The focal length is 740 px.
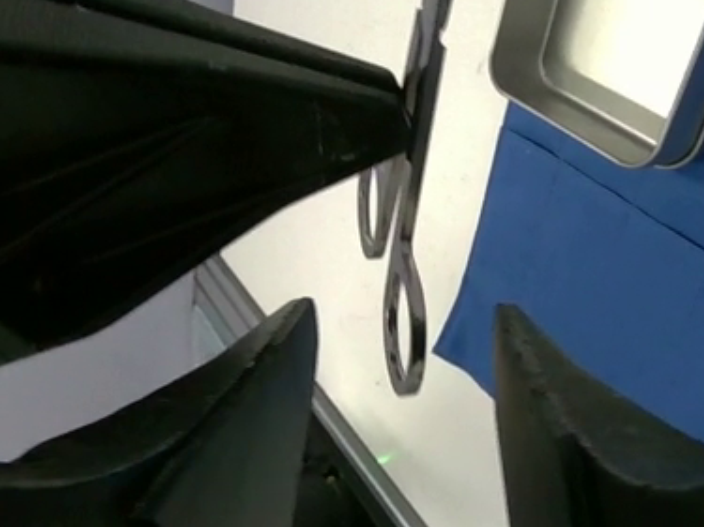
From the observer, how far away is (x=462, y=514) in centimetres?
41.4

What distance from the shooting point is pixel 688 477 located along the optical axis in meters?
0.060

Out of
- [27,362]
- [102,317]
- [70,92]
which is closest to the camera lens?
[70,92]

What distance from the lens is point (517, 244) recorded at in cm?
33.1

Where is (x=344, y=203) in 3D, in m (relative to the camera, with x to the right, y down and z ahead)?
(-0.004, -0.038, 0.470)

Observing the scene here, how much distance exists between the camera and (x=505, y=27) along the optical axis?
0.282m

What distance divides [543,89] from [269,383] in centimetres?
22.8

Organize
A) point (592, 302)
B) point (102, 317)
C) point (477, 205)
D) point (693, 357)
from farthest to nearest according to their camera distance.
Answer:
point (477, 205) > point (592, 302) > point (693, 357) > point (102, 317)

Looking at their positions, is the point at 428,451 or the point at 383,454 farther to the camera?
the point at 383,454

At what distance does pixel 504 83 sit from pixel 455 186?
0.086 m

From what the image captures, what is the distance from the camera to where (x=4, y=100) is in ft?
0.368

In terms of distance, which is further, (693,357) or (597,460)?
(693,357)

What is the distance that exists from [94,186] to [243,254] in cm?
51.1

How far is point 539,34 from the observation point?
29.2cm

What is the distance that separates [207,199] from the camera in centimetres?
13.6

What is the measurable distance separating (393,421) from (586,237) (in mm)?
212

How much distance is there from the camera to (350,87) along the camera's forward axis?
0.431 ft

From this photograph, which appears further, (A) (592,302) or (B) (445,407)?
(B) (445,407)

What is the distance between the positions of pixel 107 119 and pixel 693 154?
7.59 inches

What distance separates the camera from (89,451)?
7.8 cm

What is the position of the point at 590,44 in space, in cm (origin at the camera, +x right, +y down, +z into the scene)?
(9.3, -8.6, 27.6)

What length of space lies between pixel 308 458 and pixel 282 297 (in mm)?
122

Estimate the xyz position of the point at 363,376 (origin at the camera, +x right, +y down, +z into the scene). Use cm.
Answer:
(0.8, 7.3, 48.4)
